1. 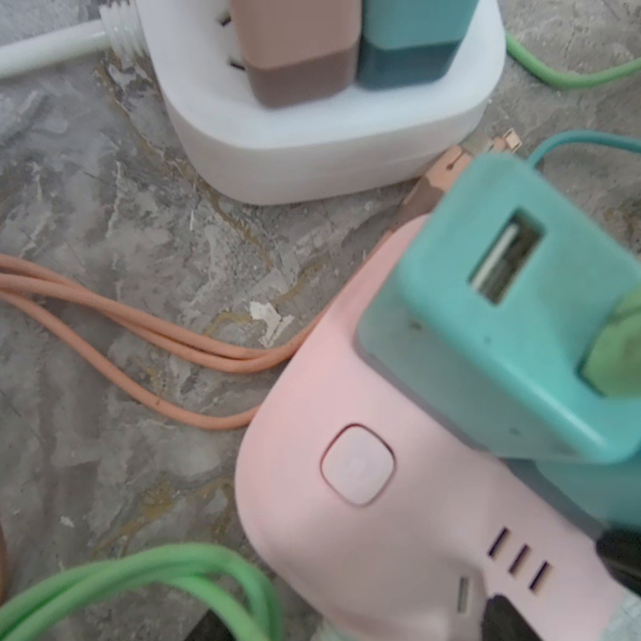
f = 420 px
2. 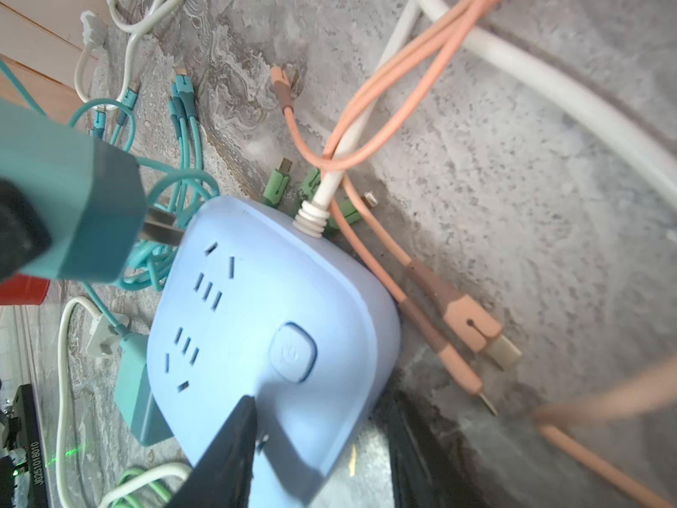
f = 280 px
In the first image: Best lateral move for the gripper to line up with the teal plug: right.
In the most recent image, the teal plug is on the left.
